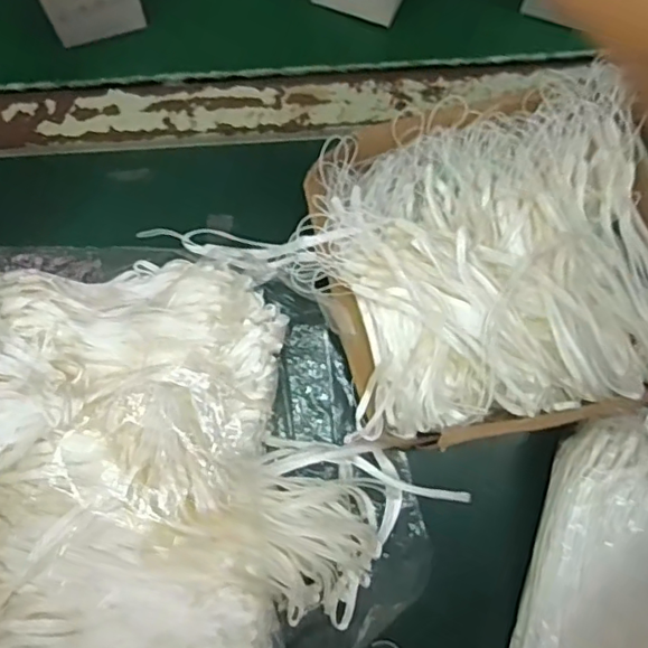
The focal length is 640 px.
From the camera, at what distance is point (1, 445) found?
12.97 inches

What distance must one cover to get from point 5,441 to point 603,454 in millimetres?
328

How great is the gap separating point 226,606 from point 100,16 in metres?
0.393

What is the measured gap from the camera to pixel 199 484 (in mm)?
328

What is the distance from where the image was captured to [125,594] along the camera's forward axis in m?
0.334

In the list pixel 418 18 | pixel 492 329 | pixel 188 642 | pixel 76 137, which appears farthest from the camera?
pixel 418 18

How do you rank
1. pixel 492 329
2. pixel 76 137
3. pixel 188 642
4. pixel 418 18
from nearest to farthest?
pixel 188 642 < pixel 492 329 < pixel 76 137 < pixel 418 18

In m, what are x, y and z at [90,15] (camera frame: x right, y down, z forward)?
(-0.164, -0.213, 0.428)

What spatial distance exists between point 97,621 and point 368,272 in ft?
0.810

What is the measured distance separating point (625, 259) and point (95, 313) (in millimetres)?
315

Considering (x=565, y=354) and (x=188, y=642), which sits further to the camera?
(x=565, y=354)

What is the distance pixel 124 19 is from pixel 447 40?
24.5 cm

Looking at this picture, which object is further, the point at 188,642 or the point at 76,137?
the point at 76,137

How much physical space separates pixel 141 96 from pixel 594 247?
0.311 m

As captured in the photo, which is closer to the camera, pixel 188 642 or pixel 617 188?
pixel 188 642

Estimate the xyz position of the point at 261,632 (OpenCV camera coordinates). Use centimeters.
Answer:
(-3.8, 17.6, 35.8)

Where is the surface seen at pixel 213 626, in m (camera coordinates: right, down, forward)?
(-0.061, 0.163, 0.335)

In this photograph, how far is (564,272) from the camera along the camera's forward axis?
386 millimetres

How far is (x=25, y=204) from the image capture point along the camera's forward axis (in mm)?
710

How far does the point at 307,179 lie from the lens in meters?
0.402

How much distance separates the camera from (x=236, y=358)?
38.5cm

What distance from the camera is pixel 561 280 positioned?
1.264ft

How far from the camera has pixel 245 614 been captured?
336 millimetres
